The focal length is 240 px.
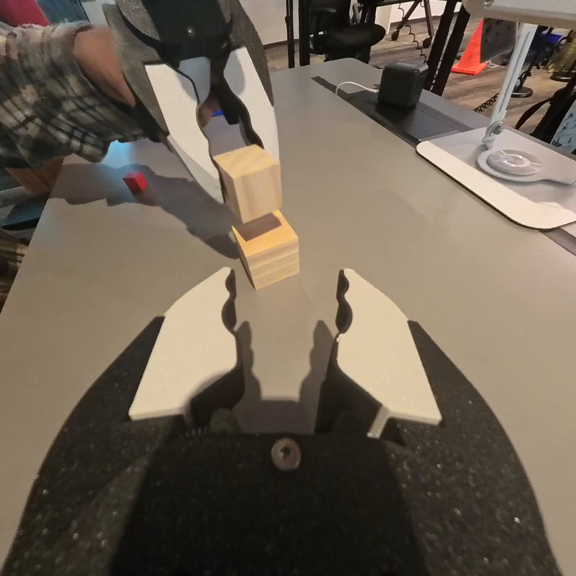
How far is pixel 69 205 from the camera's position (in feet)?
1.201

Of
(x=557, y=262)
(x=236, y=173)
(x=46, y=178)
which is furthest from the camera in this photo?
(x=46, y=178)

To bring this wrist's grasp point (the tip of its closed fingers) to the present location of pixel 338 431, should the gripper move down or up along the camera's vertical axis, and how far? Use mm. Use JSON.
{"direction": "down", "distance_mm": 43}

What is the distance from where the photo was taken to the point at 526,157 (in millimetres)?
334

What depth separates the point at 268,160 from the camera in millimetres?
179

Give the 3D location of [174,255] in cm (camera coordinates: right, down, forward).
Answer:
(-13.5, -3.9, 28.8)

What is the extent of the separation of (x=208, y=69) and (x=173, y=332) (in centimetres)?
21.2

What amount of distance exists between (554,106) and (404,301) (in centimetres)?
129.2

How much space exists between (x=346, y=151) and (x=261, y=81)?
0.257 m

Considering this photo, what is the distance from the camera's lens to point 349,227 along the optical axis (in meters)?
0.295

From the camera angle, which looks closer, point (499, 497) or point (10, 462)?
point (499, 497)

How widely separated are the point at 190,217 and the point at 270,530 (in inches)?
13.56

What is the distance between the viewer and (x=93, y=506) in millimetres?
42

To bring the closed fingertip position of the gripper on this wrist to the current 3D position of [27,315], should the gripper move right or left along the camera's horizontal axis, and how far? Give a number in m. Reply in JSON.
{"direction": "left", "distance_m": 0.271}

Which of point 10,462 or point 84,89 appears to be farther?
point 84,89

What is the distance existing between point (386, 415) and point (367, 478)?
18 millimetres

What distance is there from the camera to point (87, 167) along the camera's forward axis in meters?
0.436

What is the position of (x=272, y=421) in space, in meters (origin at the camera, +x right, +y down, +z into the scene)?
(-0.011, 0.099, 0.179)

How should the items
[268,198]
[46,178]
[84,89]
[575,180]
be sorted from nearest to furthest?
[268,198] < [84,89] < [575,180] < [46,178]

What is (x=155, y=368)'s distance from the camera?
71mm

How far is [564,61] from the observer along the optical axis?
246.3cm

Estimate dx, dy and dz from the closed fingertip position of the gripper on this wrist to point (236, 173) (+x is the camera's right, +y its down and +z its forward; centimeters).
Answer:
(-3.6, -7.1, 2.6)

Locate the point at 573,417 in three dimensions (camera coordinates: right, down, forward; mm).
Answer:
(197, 90, 167)

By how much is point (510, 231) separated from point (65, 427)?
384 millimetres

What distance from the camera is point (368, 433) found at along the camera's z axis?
0.068 meters

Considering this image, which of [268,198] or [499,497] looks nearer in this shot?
[499,497]

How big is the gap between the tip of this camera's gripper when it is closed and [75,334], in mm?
230
